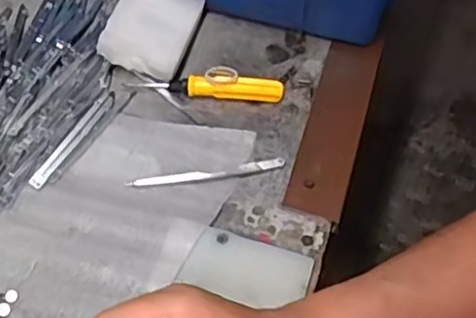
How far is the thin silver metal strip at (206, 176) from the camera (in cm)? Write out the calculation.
Opposite edges: (130, 187), (284, 164)
Physical span parallel to the image plane ≈ 10.7 cm
Span in the image = sqrt((284 - 130)^2 + (187 - 164)^2) = 156 px
Focal length ≈ 660 px
Depth = focal length * physical span / span in the image = 660 * 10.7 / 156 = 45.3 cm
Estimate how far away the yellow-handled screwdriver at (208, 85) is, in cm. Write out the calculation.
Opposite edges: (133, 86), (283, 98)
Physical span parallel to the image plane ≈ 11.2 cm
Span in the image = sqrt((283 - 133)^2 + (98 - 86)^2) = 150 px
Depth = focal length * physical span / span in the image = 660 * 11.2 / 150 = 49.3 cm
